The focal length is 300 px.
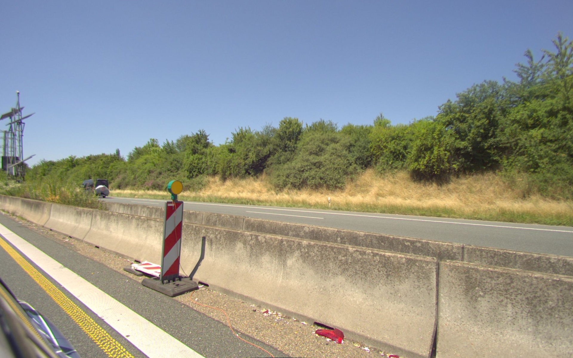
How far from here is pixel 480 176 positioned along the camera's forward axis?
73.9ft

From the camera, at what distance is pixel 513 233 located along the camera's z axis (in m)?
11.4

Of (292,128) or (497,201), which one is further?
(292,128)

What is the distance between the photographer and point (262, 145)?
40.0 m

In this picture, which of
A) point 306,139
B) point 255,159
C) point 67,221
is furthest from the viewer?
point 255,159

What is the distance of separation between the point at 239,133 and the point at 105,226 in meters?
38.8

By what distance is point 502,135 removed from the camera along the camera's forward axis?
22.3 meters

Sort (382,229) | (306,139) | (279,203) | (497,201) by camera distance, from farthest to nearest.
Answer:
(306,139), (279,203), (497,201), (382,229)

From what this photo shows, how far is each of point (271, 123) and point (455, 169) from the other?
23948 millimetres

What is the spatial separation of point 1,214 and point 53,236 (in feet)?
34.8

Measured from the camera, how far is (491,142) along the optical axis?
21858mm

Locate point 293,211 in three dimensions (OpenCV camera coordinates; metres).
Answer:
(0.83, 2.34, 21.02)

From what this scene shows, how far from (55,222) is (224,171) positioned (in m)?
32.8

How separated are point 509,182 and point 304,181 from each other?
17.5 m

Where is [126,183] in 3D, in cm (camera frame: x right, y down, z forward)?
(-3112, 116, 5977)

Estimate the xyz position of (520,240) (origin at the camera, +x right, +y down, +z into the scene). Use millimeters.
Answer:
(7292, 1868, 9124)

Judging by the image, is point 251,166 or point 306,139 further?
point 251,166

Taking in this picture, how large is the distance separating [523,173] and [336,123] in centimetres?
1926

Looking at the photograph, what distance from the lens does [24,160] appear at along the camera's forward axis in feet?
64.2

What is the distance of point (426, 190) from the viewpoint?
77.4ft

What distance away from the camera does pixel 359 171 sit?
29.3m

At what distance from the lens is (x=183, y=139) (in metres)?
59.8

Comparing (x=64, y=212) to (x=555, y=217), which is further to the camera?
(x=555, y=217)
